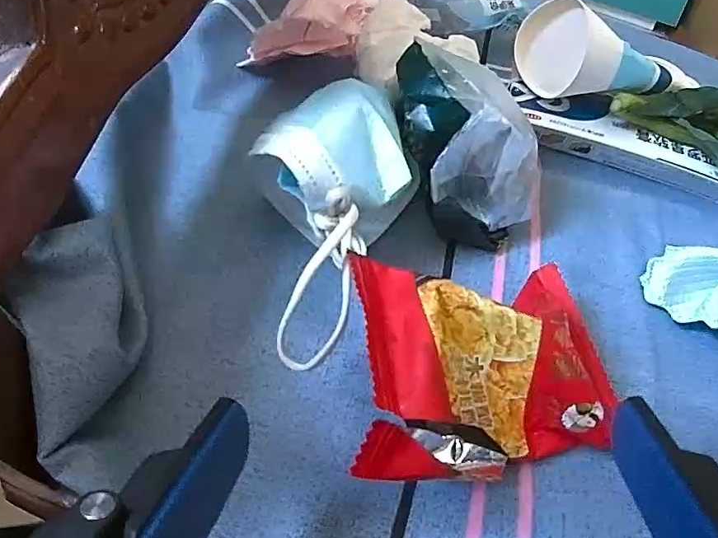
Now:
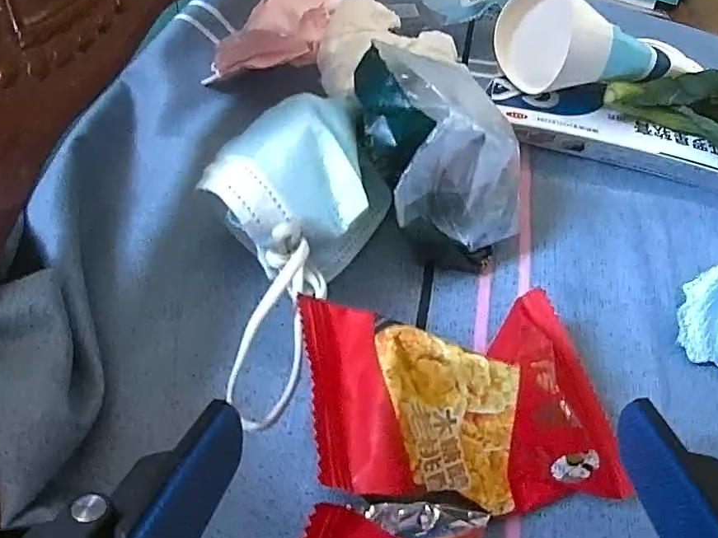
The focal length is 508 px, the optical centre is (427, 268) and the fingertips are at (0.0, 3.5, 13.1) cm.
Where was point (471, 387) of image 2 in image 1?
[499, 336]
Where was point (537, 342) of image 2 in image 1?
[551, 306]
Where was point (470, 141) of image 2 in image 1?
[498, 132]
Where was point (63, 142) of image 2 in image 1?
[119, 103]
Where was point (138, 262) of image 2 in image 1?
[178, 223]
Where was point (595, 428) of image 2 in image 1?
[599, 388]
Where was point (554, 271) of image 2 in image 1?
[561, 254]
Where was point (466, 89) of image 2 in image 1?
[495, 87]
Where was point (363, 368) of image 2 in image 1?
[407, 315]
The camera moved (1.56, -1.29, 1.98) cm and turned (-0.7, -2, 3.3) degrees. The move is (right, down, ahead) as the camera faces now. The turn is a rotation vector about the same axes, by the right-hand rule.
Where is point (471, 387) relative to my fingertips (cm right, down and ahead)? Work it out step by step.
In image 1: (499, 336)
Lens distortion: small
Corrected for the turn = (499, 336) rotated by (0.7, 2, -3.3) degrees = (521, 325)
Disparity in y = 325 - 387 = -62 px
Pixels from centre = 325 - 268 = 57 px
Depth = (focal length * move down - pixels from centre * move ahead) / disparity = (508 * (-1.29) - 57 * 1.98) / (-62) = (-655.32 - 112.86) / (-62) = -768.18 / (-62) = 12.4 cm
Right of the camera = (x - centre x) * depth / focal length = (471 - 427) * 12.4 / 508 = 1.1 cm
Down from the camera = (y - centre y) * depth / focal length = (387 - 268) * 12.4 / 508 = 2.9 cm
From the fingertips = (right, down, depth) - fingertips = (1.1, 2.9, 12.4) - (0.0, 3.5, 13.1) = (1.1, -0.6, -0.7) cm
If I closed now, would that point be between the fingertips? yes
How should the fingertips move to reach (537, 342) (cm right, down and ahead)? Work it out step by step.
In image 1: (551, 306)
Lens distortion: small
Corrected for the turn = (551, 306) rotated by (0.7, 2, -3.3) degrees = (572, 292)
Disparity in y = 292 - 342 = -50 px
Pixels from centre = 292 - 268 = 24 px
Depth = (focal length * move down - pixels from centre * move ahead) / disparity = (508 * (-1.29) - 24 * 1.98) / (-50) = (-655.32 - 47.52) / (-50) = -702.84 / (-50) = 14.1 cm
Right of the camera = (x - centre x) * depth / focal length = (537 - 427) * 14.1 / 508 = 3.1 cm
Down from the camera = (y - centre y) * depth / focal length = (342 - 268) * 14.1 / 508 = 2.1 cm
From the fingertips = (right, down, depth) - fingertips = (3.1, 2.1, 14.1) - (0.0, 3.5, 13.1) = (3.1, -1.4, 1.0) cm
If I closed now, would that point be between the fingertips? maybe
